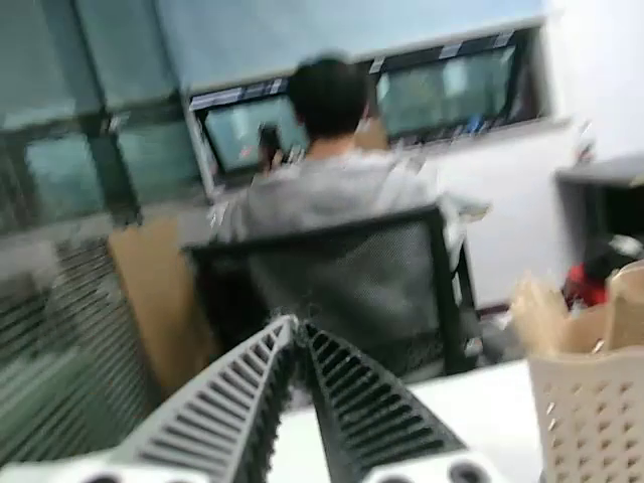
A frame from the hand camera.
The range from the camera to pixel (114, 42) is 123 centimetres.
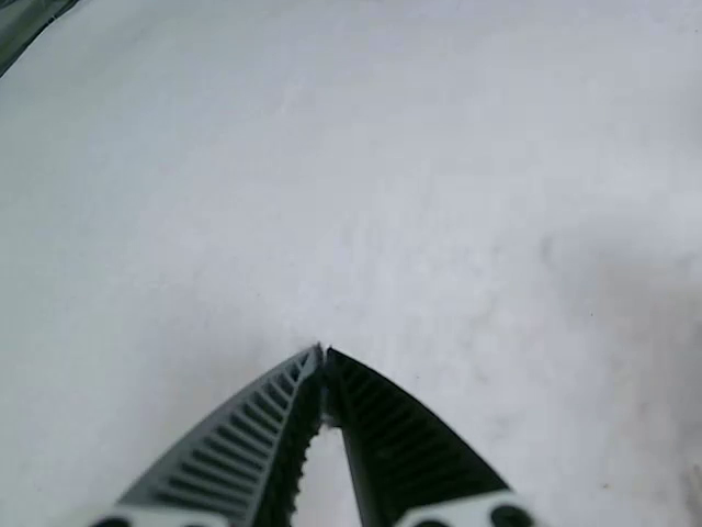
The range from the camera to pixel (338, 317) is 20 centimetres.
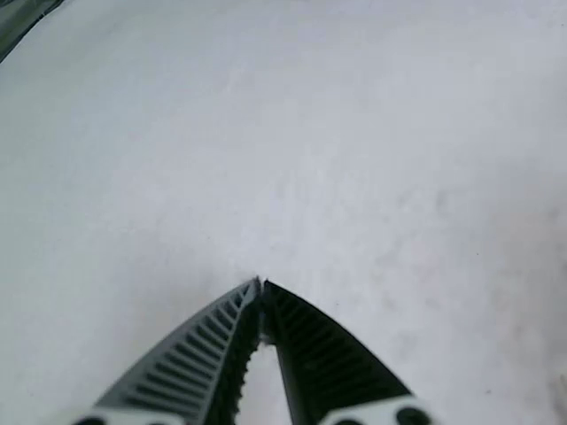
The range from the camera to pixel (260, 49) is 28 centimetres.
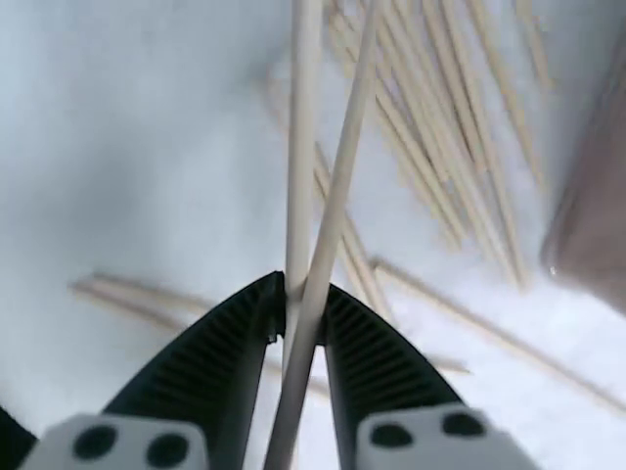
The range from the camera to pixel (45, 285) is 21 centimetres.
